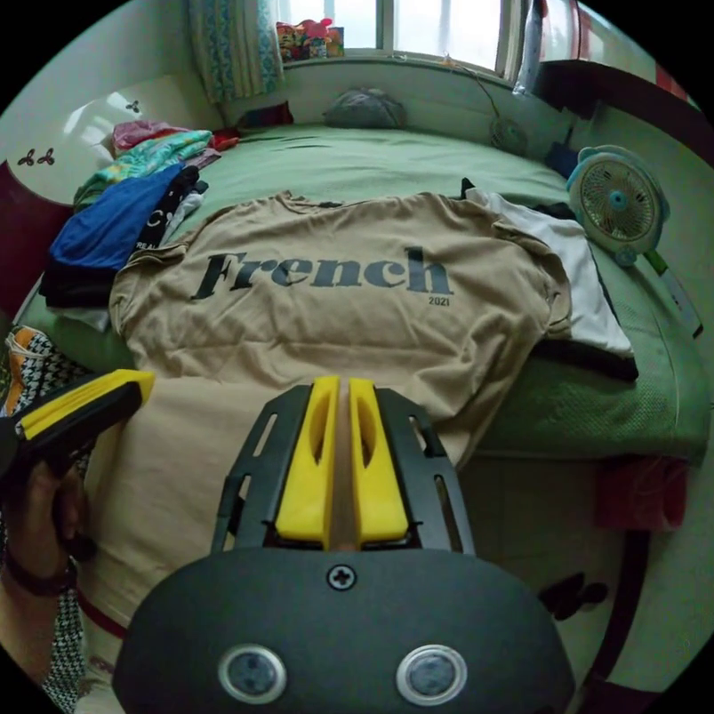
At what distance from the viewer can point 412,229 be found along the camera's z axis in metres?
0.389

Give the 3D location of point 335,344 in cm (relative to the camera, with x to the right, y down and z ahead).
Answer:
(-2.5, -1.5, 28.6)

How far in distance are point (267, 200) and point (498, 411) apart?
570 millimetres

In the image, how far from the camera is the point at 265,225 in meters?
0.405

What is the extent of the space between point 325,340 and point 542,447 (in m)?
0.318

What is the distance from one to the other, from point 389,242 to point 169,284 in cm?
37.9

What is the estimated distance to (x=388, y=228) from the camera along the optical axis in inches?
15.54

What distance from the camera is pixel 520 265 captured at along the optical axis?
11.27 inches

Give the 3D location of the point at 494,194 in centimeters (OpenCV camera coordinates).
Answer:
(25.4, -31.0, 37.4)

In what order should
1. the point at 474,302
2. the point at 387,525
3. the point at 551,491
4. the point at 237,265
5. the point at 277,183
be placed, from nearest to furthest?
1. the point at 387,525
2. the point at 474,302
3. the point at 237,265
4. the point at 277,183
5. the point at 551,491

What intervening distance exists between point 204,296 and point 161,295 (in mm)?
102

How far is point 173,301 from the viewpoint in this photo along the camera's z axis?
0.342 metres

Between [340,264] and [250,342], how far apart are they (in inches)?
6.58

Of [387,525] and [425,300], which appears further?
[425,300]

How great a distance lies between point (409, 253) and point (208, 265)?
1.084 ft

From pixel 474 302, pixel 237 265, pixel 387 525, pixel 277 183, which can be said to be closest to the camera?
pixel 387 525

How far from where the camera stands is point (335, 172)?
553 mm

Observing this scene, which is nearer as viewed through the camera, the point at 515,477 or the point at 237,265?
the point at 237,265

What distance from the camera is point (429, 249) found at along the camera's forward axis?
35.7cm

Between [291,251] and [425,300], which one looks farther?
[291,251]

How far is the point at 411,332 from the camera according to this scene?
28.3 cm

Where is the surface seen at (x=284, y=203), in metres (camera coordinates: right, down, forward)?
(-0.145, -0.318, 0.450)

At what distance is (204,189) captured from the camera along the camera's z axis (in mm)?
518
